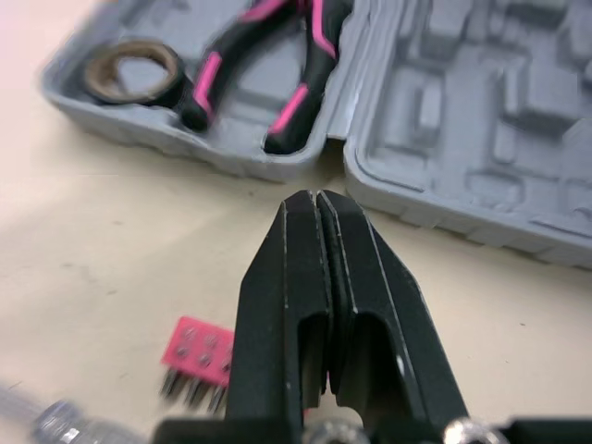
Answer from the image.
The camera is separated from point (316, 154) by 158 mm.
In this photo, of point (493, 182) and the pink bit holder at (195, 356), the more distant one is point (493, 182).
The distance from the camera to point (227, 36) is 180 mm.
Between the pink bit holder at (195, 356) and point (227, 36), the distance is 150 mm.
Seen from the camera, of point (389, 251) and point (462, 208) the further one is point (462, 208).
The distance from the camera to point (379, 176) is 144 mm.
